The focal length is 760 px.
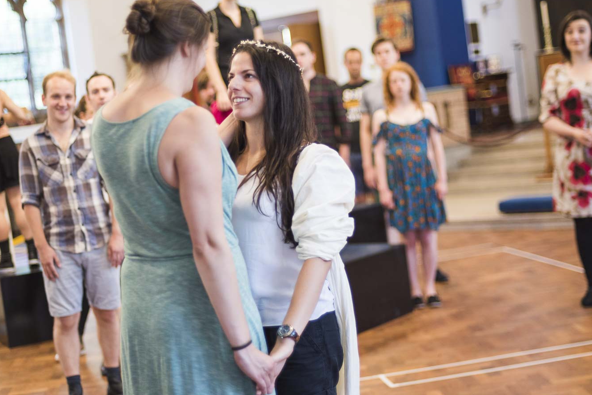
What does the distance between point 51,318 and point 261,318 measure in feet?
13.0

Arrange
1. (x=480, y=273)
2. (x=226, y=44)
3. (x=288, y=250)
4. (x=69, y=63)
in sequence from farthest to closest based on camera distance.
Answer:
1. (x=69, y=63)
2. (x=480, y=273)
3. (x=226, y=44)
4. (x=288, y=250)

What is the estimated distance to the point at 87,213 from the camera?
3568 mm

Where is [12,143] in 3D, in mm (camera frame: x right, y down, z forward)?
(-2056, -389, 5385)

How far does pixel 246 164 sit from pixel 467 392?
6.39 feet

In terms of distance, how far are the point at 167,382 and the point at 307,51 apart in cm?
361

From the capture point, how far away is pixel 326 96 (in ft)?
17.6

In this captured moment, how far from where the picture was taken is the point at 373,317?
4619 millimetres

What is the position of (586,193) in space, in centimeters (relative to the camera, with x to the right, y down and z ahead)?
(159, -3, 422)

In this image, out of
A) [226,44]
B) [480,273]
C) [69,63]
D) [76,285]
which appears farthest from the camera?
[69,63]

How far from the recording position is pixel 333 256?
1.78 metres

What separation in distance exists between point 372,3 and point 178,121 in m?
10.3

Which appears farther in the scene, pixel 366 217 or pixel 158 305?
pixel 366 217

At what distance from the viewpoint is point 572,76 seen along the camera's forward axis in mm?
4290

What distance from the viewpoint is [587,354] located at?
3.68m

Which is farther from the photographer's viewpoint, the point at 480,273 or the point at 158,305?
the point at 480,273

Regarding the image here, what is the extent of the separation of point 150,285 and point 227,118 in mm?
630

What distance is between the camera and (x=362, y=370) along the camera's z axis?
12.7 ft

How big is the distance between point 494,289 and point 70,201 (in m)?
2.96

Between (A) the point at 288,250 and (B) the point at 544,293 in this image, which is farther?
(B) the point at 544,293

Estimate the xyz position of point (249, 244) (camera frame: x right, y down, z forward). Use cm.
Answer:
(-11, 11, 184)

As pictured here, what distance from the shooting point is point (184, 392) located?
161cm

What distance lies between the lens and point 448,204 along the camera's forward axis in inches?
365
